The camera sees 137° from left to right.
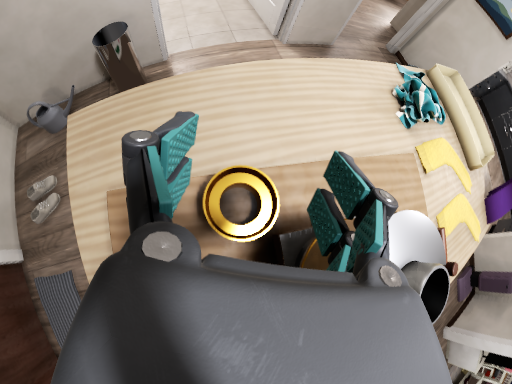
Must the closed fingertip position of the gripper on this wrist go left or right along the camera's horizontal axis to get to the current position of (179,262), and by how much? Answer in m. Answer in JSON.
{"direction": "left", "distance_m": 0.016}

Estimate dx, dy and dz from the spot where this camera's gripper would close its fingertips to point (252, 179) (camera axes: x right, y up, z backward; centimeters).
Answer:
(-0.7, 0.8, -19.1)

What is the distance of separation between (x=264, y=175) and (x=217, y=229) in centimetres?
10.2

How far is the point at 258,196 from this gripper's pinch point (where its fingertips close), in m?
0.201

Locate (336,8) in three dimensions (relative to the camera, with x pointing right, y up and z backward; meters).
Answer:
(0.587, 1.337, -1.072)

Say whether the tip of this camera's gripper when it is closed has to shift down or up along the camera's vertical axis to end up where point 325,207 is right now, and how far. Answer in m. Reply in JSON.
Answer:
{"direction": "down", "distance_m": 0.021}

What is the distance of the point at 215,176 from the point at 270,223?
102 millimetres

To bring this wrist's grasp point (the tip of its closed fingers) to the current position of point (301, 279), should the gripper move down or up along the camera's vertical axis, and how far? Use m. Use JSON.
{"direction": "down", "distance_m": 0.030}

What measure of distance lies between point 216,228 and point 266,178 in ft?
0.331

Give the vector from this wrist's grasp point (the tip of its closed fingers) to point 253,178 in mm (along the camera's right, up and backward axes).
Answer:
(-6, 9, -191)

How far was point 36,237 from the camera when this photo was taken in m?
0.835

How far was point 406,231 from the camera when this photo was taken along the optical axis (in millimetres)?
163

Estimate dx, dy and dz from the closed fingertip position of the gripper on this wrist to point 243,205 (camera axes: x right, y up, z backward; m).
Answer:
(-0.023, -0.033, -0.220)

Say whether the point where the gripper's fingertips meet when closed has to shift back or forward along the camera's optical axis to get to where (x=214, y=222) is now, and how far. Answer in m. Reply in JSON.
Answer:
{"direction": "forward", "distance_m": 0.167}

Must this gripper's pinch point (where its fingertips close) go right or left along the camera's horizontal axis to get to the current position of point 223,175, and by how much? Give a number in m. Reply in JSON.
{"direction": "left", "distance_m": 0.049}

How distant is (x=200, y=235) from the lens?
327 mm

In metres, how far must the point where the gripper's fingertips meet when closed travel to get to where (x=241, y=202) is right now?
0.223

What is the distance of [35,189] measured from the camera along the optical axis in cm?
81.4

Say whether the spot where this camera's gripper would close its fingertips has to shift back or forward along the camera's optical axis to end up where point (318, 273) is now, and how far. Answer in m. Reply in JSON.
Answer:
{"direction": "back", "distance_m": 0.081}

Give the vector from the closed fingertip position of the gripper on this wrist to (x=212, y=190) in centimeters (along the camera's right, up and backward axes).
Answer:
(-6.5, -0.9, -17.7)
